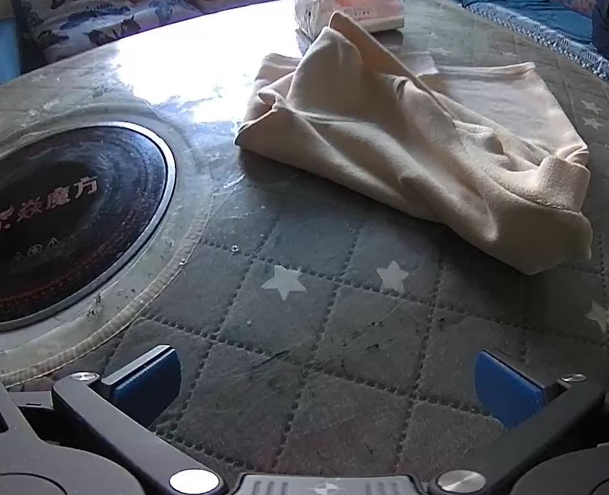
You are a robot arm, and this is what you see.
- distance camera the quilted table located at <326, 318>
(in centimetres)
(Use 'skip' if it's out of view.)
= 24
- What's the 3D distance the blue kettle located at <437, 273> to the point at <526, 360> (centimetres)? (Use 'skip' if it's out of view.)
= skip
